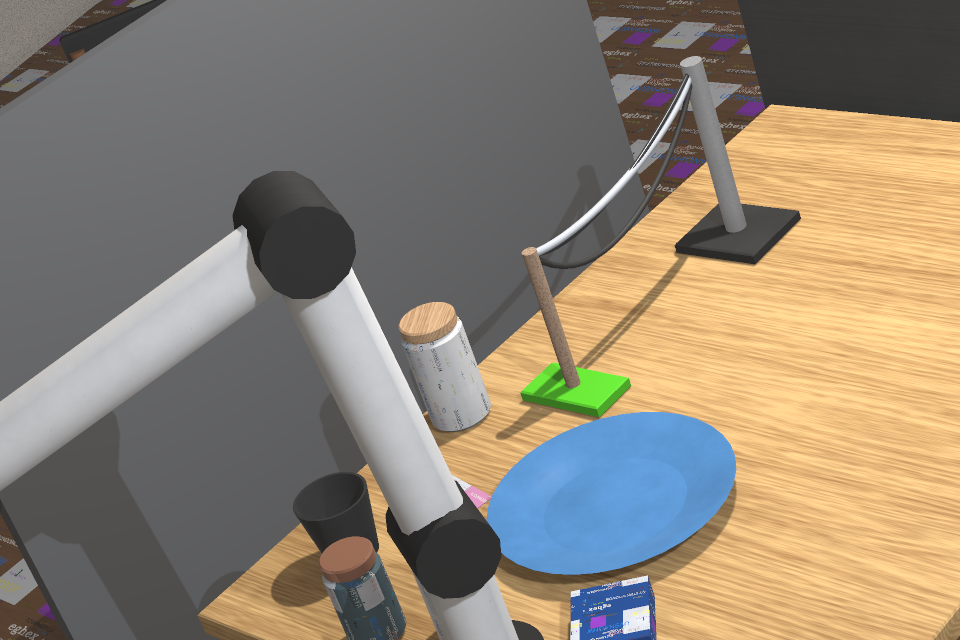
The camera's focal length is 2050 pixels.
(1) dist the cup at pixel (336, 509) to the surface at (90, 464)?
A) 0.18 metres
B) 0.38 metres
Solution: B
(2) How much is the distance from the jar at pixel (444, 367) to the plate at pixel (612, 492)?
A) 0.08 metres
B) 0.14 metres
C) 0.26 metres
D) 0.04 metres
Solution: C
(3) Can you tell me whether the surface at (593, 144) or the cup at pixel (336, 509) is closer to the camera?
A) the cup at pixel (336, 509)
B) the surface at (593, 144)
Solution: A
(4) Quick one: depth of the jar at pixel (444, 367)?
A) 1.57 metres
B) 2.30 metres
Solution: B
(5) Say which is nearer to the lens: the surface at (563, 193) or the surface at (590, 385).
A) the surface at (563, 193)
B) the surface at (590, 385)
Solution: B
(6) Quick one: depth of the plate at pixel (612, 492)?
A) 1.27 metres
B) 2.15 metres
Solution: B
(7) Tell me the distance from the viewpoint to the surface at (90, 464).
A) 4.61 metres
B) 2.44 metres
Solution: B
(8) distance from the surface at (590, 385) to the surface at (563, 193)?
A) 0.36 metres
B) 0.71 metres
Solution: B
